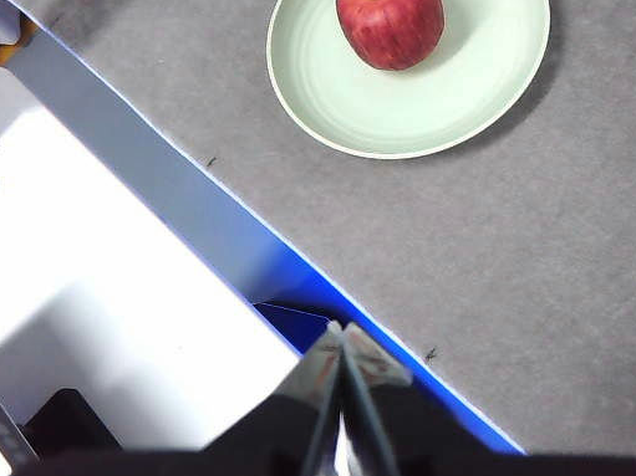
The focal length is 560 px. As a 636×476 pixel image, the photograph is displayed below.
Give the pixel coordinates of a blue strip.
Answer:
(184, 206)

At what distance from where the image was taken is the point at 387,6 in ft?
1.167

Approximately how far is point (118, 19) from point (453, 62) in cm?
29.7

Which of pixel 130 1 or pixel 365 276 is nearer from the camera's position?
pixel 365 276

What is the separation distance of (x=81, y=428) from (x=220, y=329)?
115 mm

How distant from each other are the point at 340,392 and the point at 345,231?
283mm

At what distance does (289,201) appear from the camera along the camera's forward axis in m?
0.412

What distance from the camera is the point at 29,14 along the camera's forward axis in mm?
531

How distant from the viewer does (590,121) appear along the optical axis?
0.368 metres

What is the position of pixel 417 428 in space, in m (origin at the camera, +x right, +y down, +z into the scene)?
(0.015, 0.029, 0.086)

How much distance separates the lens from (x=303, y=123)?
410 millimetres

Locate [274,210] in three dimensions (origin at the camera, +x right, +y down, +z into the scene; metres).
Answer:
(-0.032, -0.020, 0.414)

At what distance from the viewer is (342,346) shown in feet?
0.389

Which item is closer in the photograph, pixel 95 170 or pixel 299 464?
pixel 299 464

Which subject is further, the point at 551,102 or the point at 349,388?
the point at 551,102

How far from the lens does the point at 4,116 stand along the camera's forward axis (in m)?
0.504

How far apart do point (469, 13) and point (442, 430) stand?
0.392m

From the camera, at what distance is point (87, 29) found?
1.666 ft
